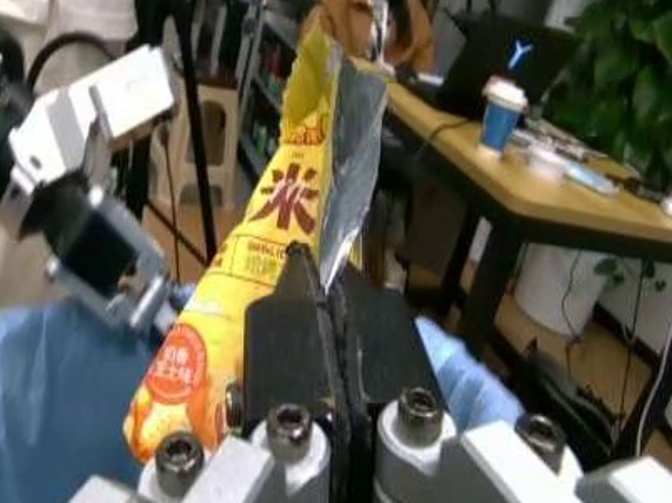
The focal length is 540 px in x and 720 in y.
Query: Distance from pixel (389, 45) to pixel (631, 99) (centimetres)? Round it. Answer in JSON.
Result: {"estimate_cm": 96}
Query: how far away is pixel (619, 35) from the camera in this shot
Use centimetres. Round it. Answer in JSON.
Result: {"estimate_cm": 236}
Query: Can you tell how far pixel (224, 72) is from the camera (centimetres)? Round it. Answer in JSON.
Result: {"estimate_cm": 260}
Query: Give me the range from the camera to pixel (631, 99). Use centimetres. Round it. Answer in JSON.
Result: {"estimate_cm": 231}
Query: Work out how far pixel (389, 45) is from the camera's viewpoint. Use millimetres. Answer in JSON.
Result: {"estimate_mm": 2247}
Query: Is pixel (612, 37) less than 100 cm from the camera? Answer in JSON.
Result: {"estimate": false}
